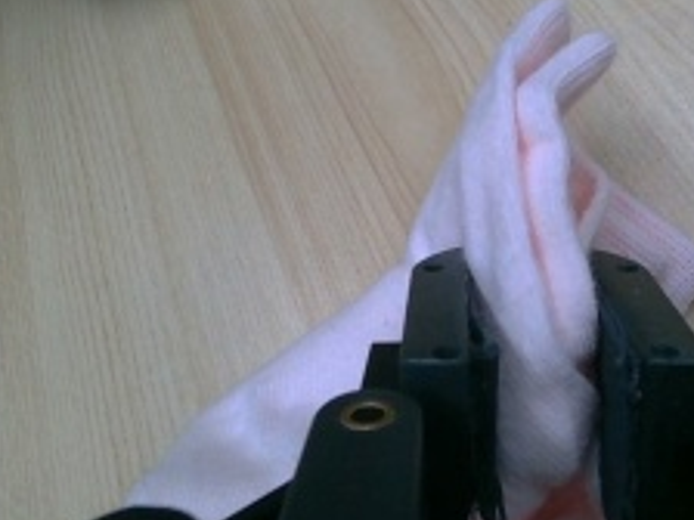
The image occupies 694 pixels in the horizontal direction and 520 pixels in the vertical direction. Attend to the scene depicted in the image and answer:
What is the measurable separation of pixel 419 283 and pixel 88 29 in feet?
0.599

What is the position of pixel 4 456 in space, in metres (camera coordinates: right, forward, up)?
(-0.073, 0.161, -0.043)

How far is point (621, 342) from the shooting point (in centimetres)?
6.8

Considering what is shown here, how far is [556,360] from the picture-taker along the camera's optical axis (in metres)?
0.078

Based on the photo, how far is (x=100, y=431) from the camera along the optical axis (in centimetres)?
15.3

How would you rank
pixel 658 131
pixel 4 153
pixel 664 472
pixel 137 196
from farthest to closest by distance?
pixel 4 153, pixel 137 196, pixel 658 131, pixel 664 472

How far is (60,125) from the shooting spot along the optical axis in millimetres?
208

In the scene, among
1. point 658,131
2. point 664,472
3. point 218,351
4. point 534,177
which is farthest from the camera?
point 218,351

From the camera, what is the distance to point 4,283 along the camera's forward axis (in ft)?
0.613

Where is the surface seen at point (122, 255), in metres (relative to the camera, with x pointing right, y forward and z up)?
(-0.053, 0.173, 0.001)

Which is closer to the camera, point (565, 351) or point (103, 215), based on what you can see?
point (565, 351)

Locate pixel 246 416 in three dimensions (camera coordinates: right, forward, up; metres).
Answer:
(-0.015, 0.105, -0.023)

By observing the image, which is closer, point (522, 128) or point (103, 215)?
point (522, 128)

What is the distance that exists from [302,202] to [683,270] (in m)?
0.085

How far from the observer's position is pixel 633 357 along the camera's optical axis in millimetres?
64

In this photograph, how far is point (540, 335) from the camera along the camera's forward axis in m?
0.080

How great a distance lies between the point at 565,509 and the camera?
8.2 centimetres

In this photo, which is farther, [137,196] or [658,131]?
[137,196]

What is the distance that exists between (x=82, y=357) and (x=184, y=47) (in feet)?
0.298

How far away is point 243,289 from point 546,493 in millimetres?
88

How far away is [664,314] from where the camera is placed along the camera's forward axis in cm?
6.9

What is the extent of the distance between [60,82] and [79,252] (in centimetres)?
6.6

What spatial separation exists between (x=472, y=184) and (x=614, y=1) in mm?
80
